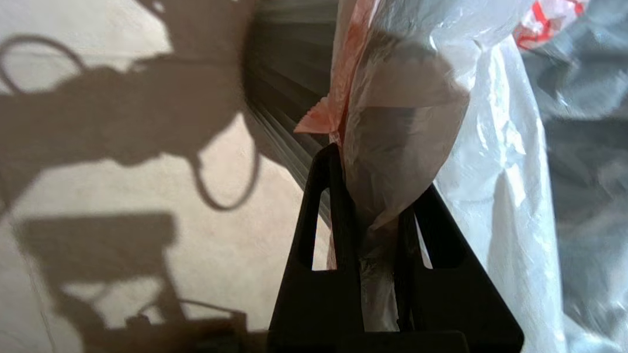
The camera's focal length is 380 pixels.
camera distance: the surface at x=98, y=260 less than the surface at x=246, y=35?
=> No.
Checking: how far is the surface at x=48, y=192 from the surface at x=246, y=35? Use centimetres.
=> ~26.2 centimeters.
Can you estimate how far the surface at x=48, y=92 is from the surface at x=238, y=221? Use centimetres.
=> ~23.0 centimeters.
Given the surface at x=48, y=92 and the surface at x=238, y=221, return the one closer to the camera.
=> The surface at x=48, y=92.
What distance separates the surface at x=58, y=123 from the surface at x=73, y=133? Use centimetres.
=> ~1.6 centimeters.
